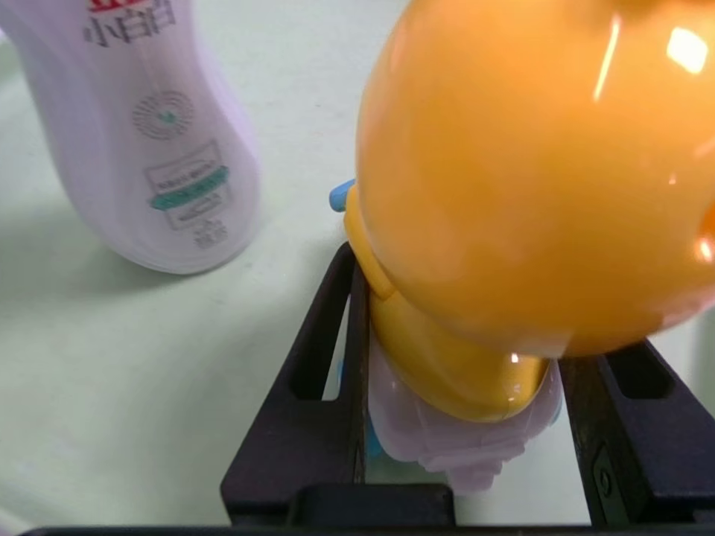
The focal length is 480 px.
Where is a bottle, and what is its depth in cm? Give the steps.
Location: (152, 146)
Endpoints: (51, 154), (221, 74)
Apparent size = √((221 − 51)² + (154 − 74)²) = 188 px
Real size ≈ 4.2 cm
Depth = focal length × real size / apparent size = 480 × 4.2 / 188 = 10.7 cm
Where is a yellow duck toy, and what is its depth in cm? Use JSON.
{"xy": [588, 140], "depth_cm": 6.5}
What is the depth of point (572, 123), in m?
0.065
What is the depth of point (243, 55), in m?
0.197
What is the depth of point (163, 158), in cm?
10.4
